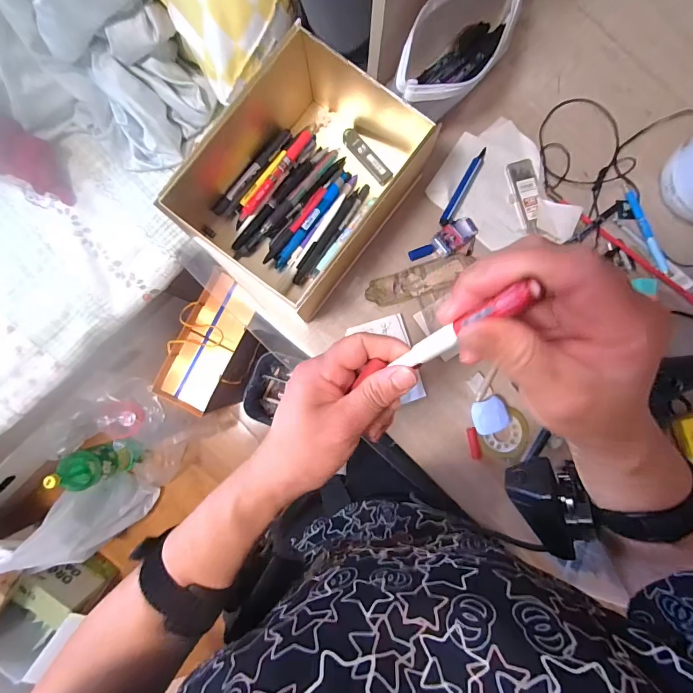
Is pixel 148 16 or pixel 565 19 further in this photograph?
pixel 148 16

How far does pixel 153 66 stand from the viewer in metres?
0.70

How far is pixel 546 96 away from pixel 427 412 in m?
0.44

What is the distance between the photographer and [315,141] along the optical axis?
1.549 feet

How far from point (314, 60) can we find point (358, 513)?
0.47 m

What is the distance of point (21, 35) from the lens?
639mm

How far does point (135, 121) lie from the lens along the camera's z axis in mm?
720

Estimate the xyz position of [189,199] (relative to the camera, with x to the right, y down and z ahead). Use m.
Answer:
(-0.185, -0.173, 0.440)

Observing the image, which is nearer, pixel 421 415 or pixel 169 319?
pixel 421 415

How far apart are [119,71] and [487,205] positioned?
0.69m

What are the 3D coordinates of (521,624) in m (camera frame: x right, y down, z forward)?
(0.078, 0.123, 0.166)

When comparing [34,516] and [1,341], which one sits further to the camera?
[34,516]

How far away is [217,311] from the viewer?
879 mm

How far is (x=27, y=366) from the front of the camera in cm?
78.1

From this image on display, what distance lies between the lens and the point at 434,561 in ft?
0.71

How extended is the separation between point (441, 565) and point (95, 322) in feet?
2.78

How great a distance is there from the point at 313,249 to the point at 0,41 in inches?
27.90

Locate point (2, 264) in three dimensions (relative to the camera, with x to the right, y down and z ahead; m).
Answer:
(-0.712, -0.169, 0.774)

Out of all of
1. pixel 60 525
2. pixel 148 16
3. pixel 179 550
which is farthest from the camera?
pixel 60 525

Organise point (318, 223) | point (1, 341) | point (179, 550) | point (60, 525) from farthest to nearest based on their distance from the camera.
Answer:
point (60, 525) > point (1, 341) > point (318, 223) > point (179, 550)

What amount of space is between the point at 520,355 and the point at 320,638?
0.16 meters

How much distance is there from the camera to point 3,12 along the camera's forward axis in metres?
0.61

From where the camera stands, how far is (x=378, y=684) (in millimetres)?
160
